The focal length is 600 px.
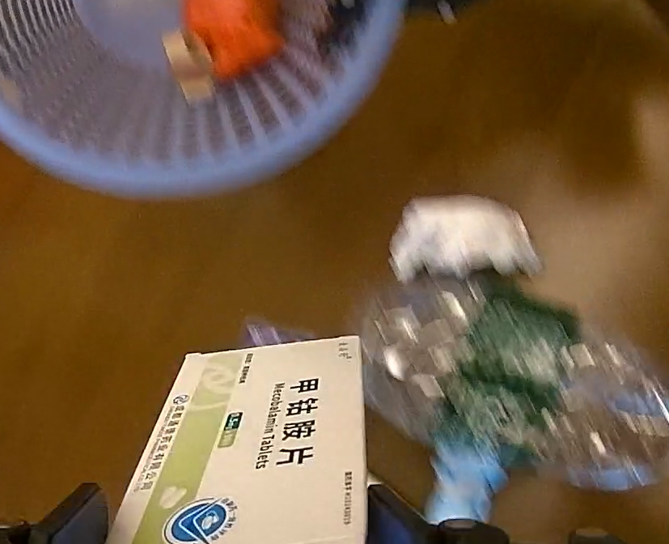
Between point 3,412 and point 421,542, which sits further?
point 3,412

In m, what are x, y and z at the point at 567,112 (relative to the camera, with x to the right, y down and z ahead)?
(0.125, -0.088, 0.298)

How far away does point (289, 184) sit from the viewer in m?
0.376

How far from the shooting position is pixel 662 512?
0.760 feet

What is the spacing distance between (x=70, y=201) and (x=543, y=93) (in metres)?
0.385

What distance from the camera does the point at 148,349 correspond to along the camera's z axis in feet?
1.329

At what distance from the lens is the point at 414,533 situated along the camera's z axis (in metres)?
0.095

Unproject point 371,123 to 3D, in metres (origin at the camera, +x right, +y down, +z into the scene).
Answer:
(0.024, -0.090, 0.355)

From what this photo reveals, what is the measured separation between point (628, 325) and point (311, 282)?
179 mm

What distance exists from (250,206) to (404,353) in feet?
0.560

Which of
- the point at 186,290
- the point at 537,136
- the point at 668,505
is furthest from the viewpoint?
the point at 186,290

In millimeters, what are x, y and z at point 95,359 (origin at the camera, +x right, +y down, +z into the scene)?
(-182, 64, 430)

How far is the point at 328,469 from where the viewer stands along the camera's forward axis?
119 mm

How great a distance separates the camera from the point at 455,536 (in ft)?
0.287

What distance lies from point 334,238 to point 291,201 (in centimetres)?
4.1

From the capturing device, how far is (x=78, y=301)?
1.491 ft

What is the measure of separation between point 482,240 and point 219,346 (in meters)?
0.181

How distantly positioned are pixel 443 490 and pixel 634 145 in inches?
7.94

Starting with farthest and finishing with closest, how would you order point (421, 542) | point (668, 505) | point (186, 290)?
point (186, 290) > point (668, 505) > point (421, 542)

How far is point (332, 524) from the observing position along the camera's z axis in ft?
0.344

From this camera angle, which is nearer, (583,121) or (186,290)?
(583,121)

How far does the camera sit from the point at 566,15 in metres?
0.308

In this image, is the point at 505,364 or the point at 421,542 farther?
the point at 505,364
